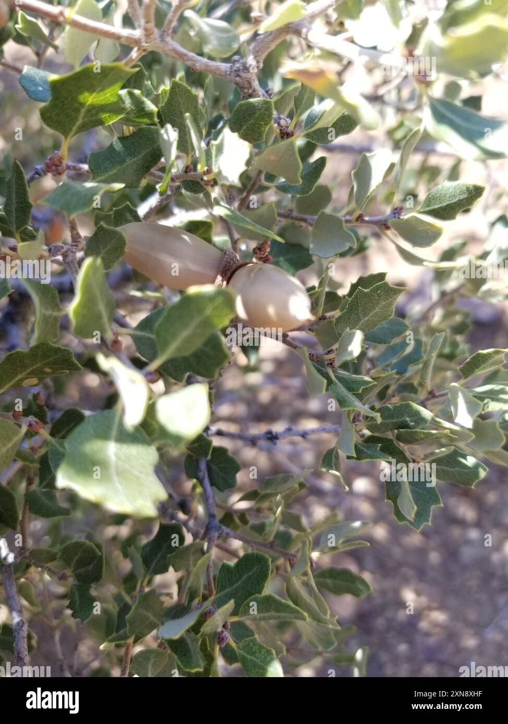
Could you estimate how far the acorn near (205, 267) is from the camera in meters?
about 0.097 m
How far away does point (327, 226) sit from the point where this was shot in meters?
about 0.103 m
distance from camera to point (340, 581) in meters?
about 0.122 m
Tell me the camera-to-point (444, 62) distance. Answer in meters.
about 0.079 m
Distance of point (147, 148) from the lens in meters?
about 0.094 m
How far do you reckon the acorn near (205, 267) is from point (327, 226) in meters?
about 0.016 m
